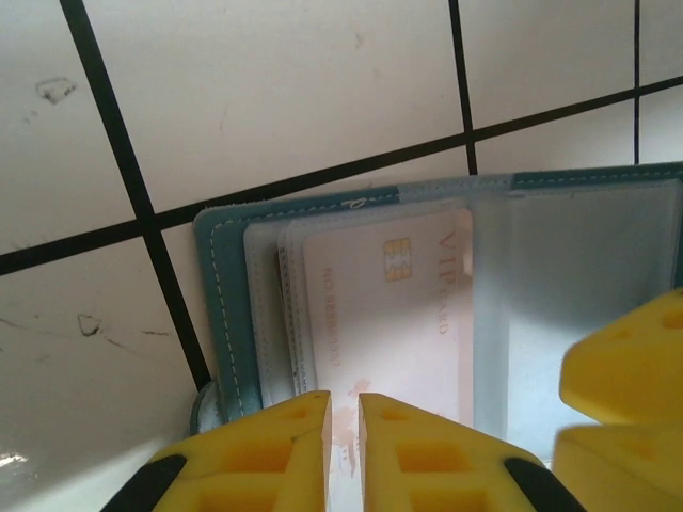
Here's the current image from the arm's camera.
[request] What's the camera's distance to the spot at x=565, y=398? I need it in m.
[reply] 0.106 metres.
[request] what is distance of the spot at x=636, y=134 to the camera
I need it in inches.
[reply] 7.2 inches.
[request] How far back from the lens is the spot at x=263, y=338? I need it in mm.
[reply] 104 millimetres.
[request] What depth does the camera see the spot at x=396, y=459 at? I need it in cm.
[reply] 6.4 centimetres.
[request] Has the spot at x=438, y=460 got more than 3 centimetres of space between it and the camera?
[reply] Yep.
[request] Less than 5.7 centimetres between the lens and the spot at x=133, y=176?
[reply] Nope.
